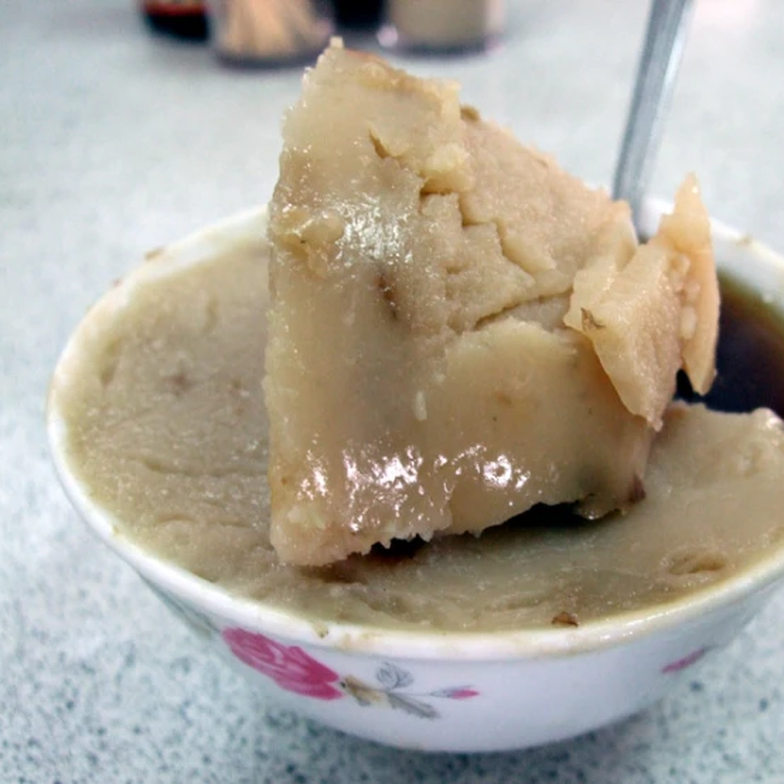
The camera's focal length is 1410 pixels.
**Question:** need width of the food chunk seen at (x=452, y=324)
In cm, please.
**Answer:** Probably around 6.0 cm.

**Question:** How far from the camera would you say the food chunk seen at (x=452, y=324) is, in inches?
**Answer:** I'd estimate 7.3 in.

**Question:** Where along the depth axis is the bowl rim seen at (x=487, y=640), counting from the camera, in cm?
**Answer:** Maybe 16.9 cm.

